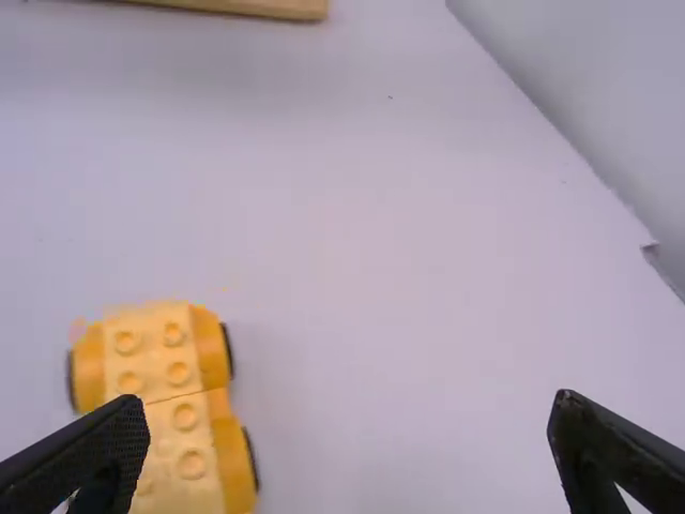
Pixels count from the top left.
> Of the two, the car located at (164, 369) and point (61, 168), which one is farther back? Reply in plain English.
Between the car located at (164, 369) and point (61, 168), the greater distance from the camera belongs to point (61, 168).
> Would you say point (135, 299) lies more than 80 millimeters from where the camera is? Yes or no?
Yes
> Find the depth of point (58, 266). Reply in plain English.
The picture puts point (58, 266) at a depth of 205 millimeters.
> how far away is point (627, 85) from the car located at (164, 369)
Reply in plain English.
The car located at (164, 369) and point (627, 85) are 446 millimeters apart.
